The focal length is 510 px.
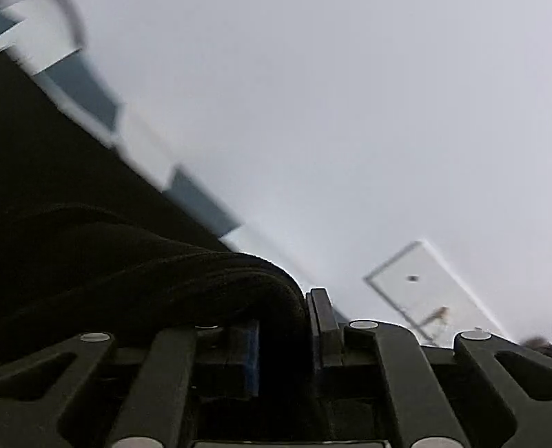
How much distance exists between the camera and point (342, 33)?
20.70 inches

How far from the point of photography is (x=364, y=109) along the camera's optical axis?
1.868 feet

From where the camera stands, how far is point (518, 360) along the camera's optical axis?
86 millimetres

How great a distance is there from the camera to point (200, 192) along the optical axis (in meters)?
0.628

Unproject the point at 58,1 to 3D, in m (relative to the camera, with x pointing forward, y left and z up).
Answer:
(0.503, 0.249, 0.248)

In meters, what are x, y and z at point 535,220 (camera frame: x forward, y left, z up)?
(0.633, -0.351, -0.001)

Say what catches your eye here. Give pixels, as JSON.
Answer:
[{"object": "black garment", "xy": [22, 206]}]

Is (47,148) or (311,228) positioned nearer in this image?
(47,148)

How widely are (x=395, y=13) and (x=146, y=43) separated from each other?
278mm

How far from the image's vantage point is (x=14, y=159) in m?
0.369

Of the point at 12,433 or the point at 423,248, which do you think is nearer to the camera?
the point at 12,433

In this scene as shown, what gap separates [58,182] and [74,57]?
20.2 cm

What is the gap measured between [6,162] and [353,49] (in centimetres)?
37.4

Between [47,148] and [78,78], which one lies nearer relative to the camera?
[47,148]

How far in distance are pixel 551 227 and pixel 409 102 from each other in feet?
0.923

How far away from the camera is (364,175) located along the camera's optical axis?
2.008ft

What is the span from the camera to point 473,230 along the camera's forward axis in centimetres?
64.6

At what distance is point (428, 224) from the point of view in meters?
0.644
